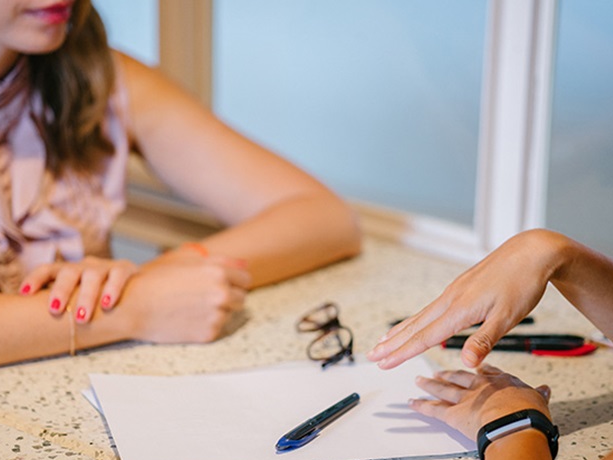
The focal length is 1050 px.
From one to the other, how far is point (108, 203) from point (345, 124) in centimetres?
54

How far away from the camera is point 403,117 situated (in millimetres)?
1751

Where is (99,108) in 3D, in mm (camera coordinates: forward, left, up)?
(1481, 291, 171)

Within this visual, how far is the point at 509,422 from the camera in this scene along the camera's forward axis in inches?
35.5

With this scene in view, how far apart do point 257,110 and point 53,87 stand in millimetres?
673

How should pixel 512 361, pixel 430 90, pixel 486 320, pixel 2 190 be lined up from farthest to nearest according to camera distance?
1. pixel 430 90
2. pixel 2 190
3. pixel 512 361
4. pixel 486 320

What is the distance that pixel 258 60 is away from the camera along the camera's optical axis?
2.05 m

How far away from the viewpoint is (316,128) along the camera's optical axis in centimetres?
197

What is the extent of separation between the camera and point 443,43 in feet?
5.36

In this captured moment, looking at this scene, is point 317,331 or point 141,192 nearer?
point 317,331

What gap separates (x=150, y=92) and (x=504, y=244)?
0.75 meters

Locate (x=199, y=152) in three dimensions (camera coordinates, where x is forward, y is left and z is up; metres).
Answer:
(1.56, 0.16, 0.12)

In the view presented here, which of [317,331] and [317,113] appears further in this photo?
[317,113]

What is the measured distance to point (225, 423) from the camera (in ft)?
3.33

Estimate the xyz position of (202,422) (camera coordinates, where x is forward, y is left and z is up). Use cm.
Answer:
(101, 10, -19)

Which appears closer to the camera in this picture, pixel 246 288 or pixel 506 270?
pixel 506 270

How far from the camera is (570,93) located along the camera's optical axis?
4.82ft

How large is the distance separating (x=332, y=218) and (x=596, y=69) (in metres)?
0.42

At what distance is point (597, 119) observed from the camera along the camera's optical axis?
1446 millimetres

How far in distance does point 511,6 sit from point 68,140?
65cm

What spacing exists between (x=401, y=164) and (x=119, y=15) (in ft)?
2.98

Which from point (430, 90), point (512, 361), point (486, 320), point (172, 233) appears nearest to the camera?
point (486, 320)

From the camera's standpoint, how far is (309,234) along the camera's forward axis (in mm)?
1485
